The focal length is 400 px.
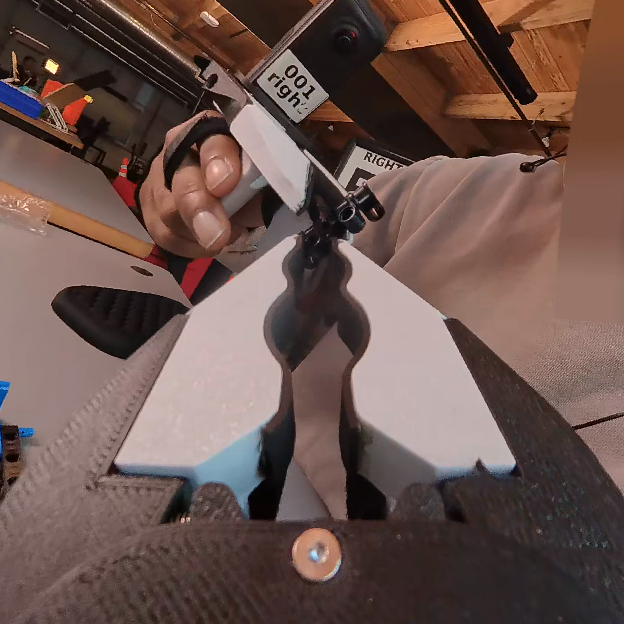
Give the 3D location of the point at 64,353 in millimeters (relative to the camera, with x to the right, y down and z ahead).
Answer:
(-195, 31, 327)

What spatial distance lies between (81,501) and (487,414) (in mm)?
67

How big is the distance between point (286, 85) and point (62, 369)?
10.18 inches

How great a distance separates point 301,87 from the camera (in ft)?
0.828

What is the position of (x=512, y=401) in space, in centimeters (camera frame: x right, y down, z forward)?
(3.8, 1.6, 7.6)

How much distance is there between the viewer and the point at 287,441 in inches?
3.11

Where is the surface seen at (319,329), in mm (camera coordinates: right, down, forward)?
(3, 6, 168)

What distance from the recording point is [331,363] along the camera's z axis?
35.5 centimetres

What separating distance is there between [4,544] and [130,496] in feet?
0.052

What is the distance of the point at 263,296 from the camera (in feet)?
0.339

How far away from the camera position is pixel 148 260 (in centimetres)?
76.0

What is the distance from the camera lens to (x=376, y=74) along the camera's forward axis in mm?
4242

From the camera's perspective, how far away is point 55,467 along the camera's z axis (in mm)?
67

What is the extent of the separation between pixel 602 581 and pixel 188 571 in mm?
52

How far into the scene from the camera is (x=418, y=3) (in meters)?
3.610

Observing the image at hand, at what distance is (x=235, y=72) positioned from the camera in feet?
0.711

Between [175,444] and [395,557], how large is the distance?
3.8 centimetres
